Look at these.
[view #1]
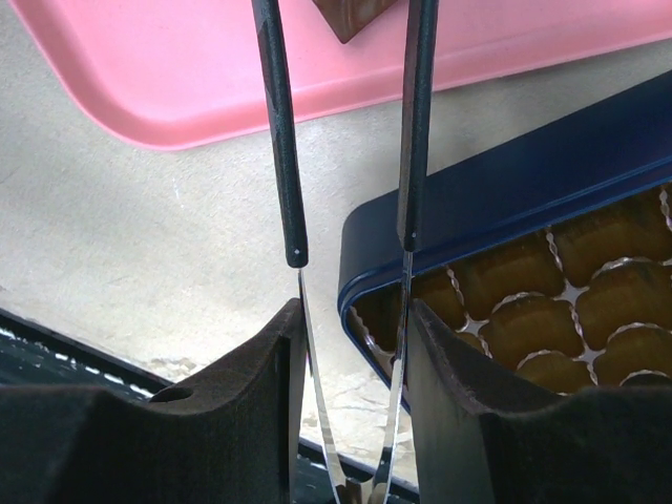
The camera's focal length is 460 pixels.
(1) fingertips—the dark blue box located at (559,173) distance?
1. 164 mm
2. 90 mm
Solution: 2
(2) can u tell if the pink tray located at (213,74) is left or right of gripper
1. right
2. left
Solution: 2
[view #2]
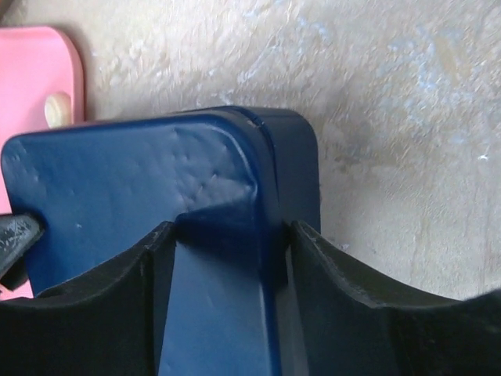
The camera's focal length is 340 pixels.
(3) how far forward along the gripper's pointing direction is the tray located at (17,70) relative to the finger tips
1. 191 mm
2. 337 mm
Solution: 1
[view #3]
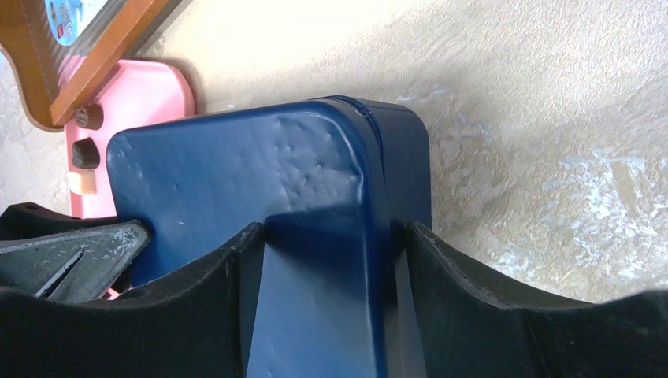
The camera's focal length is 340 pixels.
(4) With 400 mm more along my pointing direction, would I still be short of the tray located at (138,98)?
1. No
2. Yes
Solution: 1
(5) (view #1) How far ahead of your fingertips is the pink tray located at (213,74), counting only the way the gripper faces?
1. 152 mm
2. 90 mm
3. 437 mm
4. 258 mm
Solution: 2
